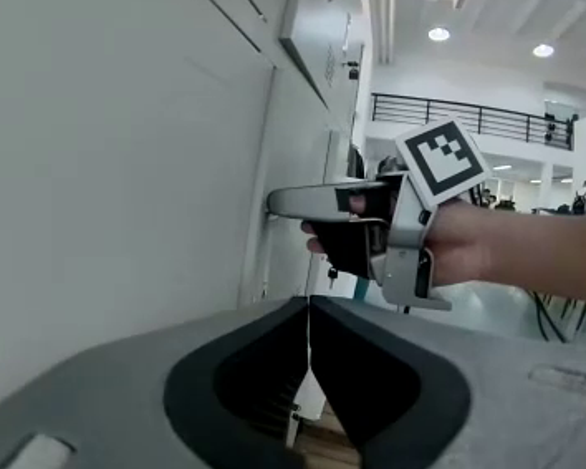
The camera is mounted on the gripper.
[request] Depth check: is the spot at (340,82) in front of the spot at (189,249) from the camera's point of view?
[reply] Nope.
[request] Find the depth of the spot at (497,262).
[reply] That's 0.176 m.
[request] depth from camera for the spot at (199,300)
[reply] Roughly 0.199 m from the viewpoint.
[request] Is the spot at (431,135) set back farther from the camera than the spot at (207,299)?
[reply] Nope.
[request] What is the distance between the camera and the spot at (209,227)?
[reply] I'd estimate 0.190 m.
